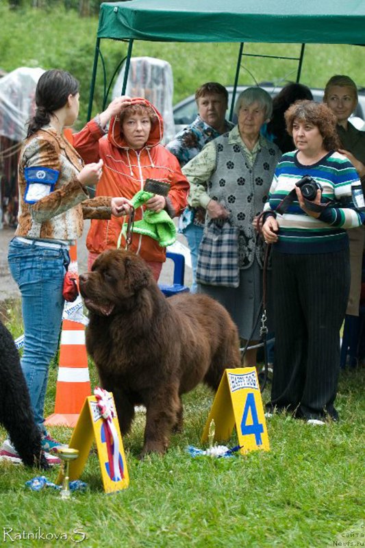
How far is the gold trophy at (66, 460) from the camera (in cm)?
861.7
